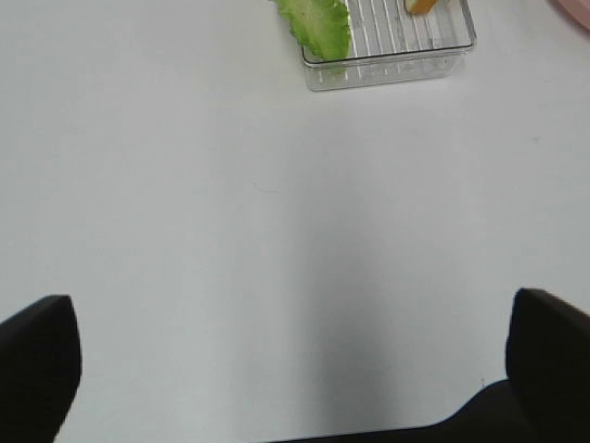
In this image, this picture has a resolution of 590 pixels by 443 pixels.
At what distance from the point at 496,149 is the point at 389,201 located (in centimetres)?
9.5

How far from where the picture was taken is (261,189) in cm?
40.9

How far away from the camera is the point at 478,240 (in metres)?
0.40

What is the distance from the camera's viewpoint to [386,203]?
40.6cm

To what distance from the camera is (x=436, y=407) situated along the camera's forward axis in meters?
0.37

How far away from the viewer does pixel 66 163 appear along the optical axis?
1.352 feet

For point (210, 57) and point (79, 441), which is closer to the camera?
point (79, 441)

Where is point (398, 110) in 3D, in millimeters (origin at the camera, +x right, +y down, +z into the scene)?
(83, -89, 426)

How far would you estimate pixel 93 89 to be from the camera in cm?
42.8

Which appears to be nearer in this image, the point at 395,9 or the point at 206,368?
the point at 206,368

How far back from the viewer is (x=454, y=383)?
0.38m

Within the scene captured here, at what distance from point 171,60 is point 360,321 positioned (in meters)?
0.26

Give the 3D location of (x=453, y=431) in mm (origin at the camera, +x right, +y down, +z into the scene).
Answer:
(106, 139, 369)

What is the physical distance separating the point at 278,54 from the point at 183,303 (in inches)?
8.39

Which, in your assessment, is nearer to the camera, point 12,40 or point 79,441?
point 79,441

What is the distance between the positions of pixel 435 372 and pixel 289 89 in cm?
24.0

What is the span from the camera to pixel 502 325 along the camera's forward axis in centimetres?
38.5

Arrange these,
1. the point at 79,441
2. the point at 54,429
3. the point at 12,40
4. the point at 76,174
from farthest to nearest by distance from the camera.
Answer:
the point at 12,40, the point at 76,174, the point at 79,441, the point at 54,429

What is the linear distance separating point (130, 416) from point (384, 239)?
214 mm

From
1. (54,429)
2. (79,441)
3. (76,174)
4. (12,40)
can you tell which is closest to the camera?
(54,429)

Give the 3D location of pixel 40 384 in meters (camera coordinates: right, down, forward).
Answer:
(-0.049, 0.031, 0.105)

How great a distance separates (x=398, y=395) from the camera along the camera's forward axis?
14.70 inches
